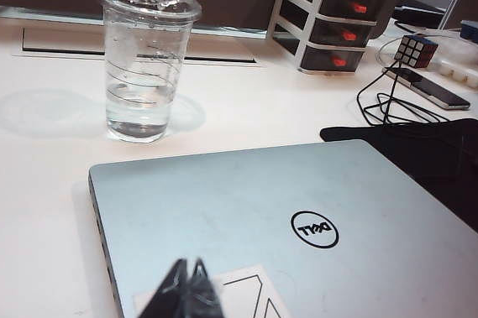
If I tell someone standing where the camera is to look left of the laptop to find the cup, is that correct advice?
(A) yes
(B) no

(A)

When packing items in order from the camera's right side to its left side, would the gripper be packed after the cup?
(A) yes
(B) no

(B)

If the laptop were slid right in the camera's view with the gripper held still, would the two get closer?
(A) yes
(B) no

(B)

